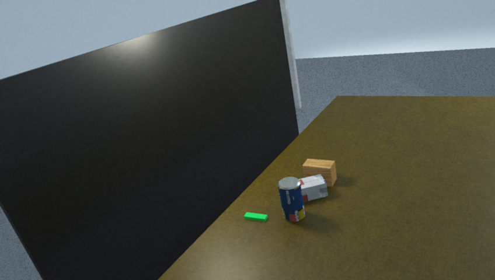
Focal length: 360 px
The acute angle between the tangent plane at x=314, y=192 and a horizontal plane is 90 degrees.
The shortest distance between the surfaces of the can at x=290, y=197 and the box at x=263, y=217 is 50 millimeters.
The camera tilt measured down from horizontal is 24 degrees.
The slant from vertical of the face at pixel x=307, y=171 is 0 degrees.
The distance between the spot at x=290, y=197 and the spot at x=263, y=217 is 125 millimeters.
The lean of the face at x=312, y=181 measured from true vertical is 90 degrees.
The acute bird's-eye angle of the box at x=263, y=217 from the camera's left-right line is 25 degrees.
